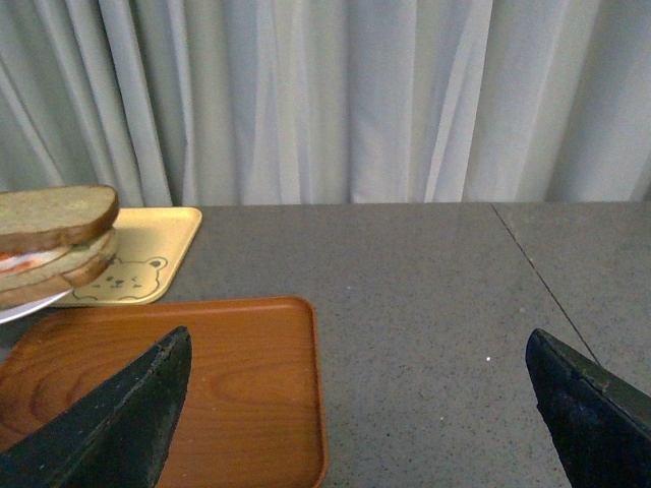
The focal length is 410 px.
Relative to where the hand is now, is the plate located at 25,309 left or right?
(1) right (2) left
2

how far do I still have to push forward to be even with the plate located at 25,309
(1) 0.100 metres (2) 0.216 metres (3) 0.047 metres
2

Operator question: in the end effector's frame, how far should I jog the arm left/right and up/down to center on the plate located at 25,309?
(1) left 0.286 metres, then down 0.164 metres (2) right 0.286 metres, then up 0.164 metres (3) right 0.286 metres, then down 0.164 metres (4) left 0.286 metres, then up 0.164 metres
1

